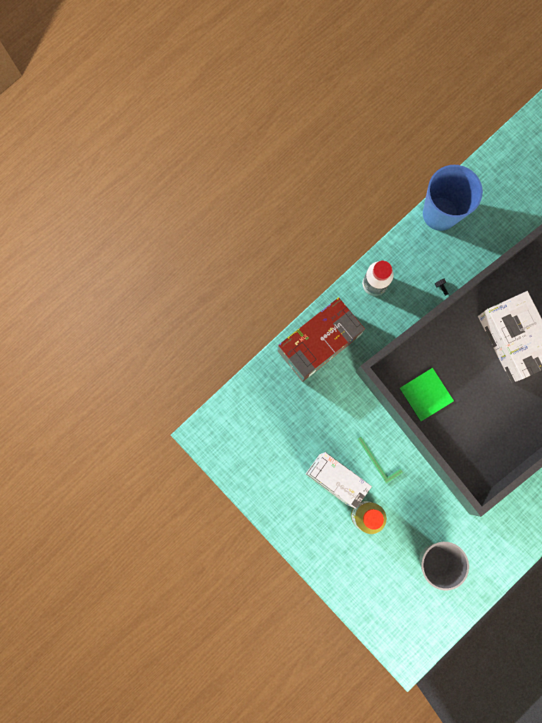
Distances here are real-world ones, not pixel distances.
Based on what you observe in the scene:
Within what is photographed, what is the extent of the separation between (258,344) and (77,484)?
627 mm

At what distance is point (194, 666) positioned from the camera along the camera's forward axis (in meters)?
2.108

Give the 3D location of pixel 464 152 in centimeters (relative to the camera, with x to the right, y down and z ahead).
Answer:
(56.1, -60.6, 230.4)

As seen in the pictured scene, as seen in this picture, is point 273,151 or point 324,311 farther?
point 273,151

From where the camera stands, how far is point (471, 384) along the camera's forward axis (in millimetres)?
1339

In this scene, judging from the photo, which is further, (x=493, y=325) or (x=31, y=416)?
(x=31, y=416)

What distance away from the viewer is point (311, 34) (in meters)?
2.354

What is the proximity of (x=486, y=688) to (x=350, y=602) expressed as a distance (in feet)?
1.515

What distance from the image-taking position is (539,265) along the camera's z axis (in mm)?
1367

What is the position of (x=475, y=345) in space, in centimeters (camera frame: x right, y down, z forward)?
(34.6, -2.7, 134.8)

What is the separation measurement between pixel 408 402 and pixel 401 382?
0.036m

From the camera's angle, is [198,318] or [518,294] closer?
[518,294]

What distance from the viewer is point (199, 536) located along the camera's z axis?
84.83 inches

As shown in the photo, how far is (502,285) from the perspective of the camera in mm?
1362

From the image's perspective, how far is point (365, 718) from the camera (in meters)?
2.090

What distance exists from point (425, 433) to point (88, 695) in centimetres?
131.1

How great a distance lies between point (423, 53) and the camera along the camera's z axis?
2.346 m

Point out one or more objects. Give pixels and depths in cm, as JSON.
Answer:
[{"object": "cup", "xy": [451, 196], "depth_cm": 136.8}, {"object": "box", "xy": [338, 480], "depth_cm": 116.8}]
